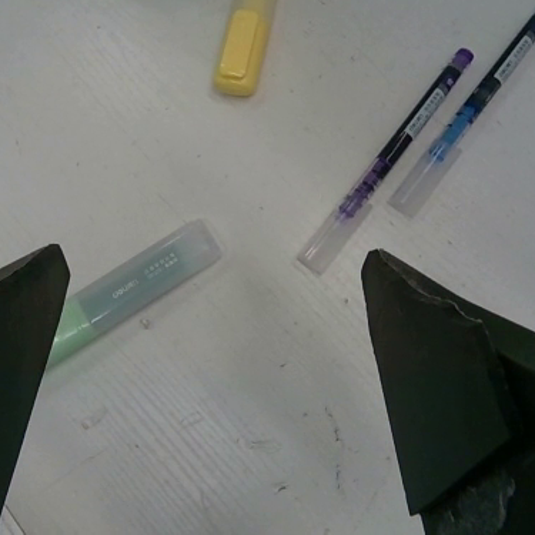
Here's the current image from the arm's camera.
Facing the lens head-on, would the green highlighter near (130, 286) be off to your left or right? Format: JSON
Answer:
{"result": "right"}
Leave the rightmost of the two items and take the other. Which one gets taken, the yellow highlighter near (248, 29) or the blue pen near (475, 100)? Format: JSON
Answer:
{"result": "the yellow highlighter"}
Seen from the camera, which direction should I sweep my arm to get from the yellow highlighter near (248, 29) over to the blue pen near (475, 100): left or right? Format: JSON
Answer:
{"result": "right"}
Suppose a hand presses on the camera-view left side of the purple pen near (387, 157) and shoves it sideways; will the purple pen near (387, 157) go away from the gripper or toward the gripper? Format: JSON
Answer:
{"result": "away from the gripper"}
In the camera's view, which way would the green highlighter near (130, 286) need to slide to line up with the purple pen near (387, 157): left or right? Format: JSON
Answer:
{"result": "right"}
